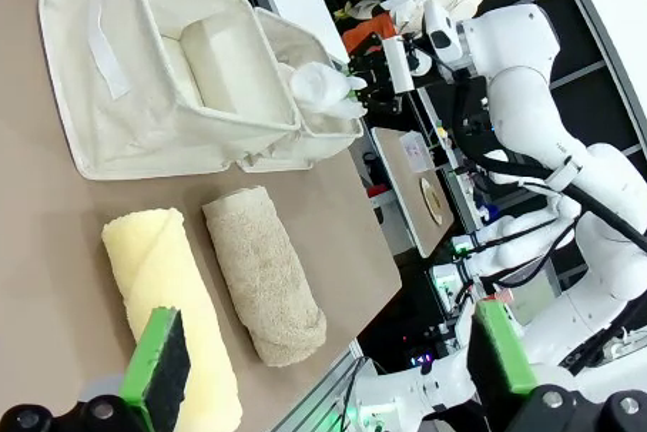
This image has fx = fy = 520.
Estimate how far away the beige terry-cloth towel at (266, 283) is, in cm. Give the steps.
True span ~ 20.6 cm
Endpoints: (227, 195), (301, 360)
Span in the image = sqrt((301 - 227)**2 + (360 - 195)**2) = 181 px
Distance = focal length * true span / span in the image = 520 * 20.6 / 181 = 59.2 cm
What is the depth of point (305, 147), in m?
0.798
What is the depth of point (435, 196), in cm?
278.3
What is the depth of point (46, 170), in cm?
42.0
